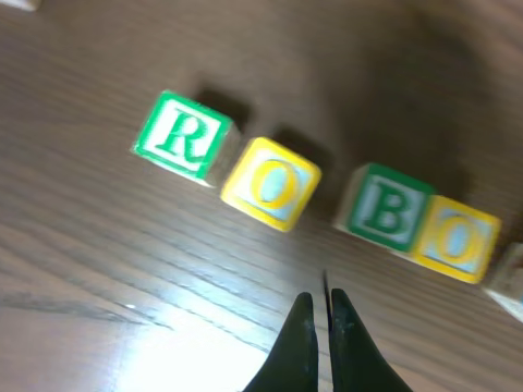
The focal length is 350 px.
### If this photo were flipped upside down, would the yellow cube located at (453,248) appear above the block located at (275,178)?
yes

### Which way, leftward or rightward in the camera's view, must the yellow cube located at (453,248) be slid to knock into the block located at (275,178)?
leftward

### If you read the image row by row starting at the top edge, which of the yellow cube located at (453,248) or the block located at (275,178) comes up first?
the block

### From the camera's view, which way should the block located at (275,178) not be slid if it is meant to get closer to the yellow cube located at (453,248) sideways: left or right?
left

